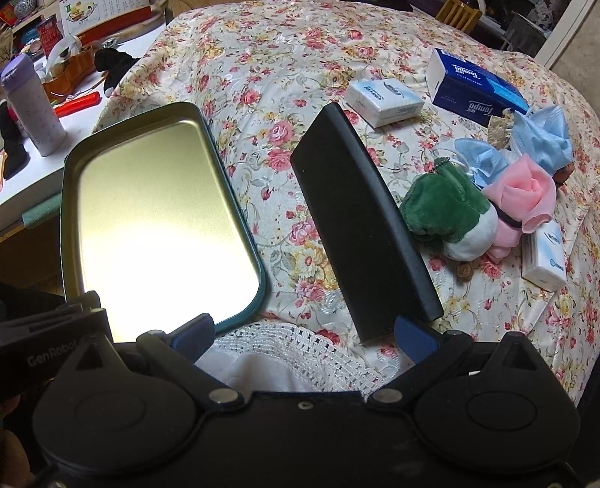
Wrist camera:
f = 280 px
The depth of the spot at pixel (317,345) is 0.207 m.
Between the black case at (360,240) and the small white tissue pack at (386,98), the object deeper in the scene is the small white tissue pack.
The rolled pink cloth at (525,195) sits 0.164 m from the camera.
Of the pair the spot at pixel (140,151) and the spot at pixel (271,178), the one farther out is the spot at pixel (140,151).
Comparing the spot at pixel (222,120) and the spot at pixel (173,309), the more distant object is the spot at pixel (222,120).
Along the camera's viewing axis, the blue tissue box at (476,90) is 0.263 m out.
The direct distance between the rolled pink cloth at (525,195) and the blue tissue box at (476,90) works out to 0.191 m.
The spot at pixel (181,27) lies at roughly 0.373 m from the camera.
